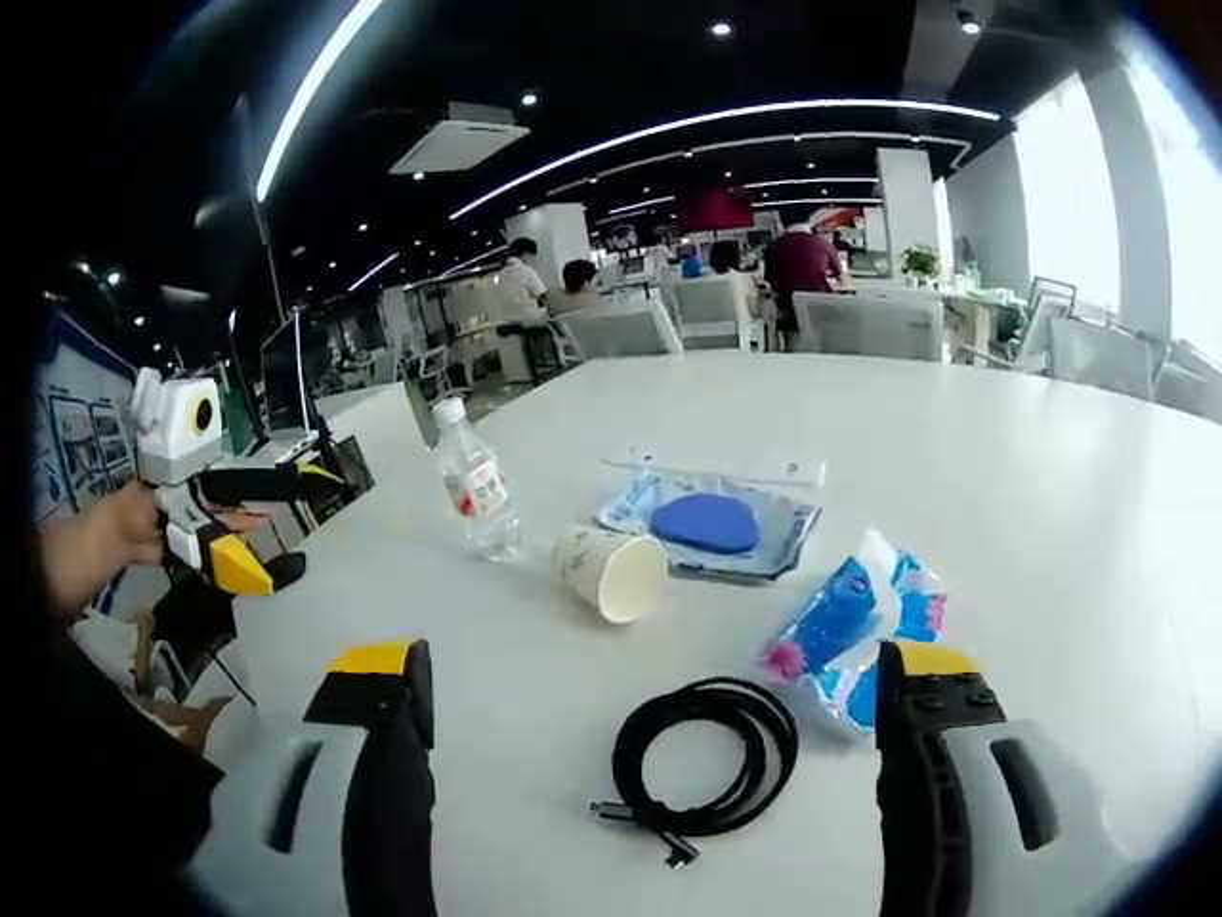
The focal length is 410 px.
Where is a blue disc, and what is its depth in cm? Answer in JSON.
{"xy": [715, 524], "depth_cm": 39.2}
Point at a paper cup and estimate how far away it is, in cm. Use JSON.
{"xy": [613, 568], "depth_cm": 29.8}
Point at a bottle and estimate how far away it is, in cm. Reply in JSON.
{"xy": [472, 476], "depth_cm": 36.8}
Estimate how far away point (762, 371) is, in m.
0.860
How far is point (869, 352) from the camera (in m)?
0.986
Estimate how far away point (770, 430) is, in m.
0.594
